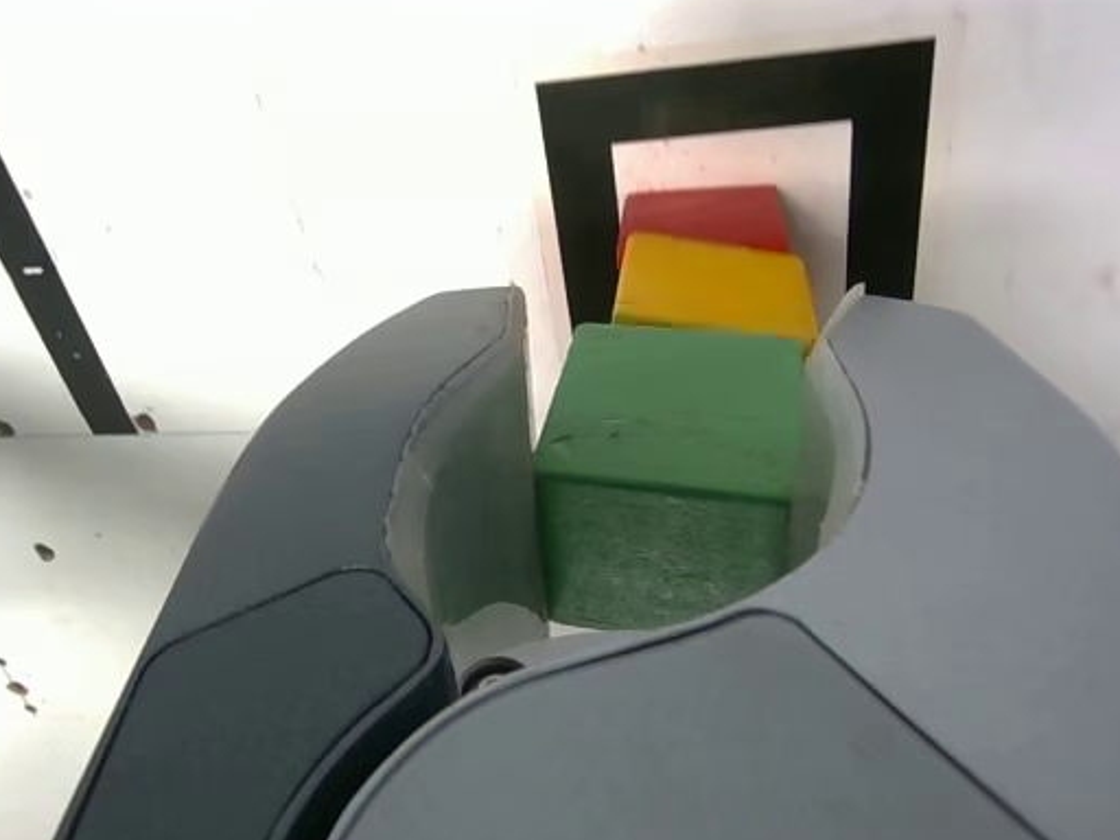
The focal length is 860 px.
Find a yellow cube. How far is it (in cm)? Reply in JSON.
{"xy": [674, 281], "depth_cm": 18.4}
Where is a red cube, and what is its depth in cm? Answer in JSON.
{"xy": [742, 215], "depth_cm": 21.8}
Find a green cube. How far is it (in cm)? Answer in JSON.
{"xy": [670, 438], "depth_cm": 12.5}
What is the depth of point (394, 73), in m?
0.228
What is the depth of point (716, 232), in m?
0.214
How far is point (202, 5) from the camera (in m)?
0.226
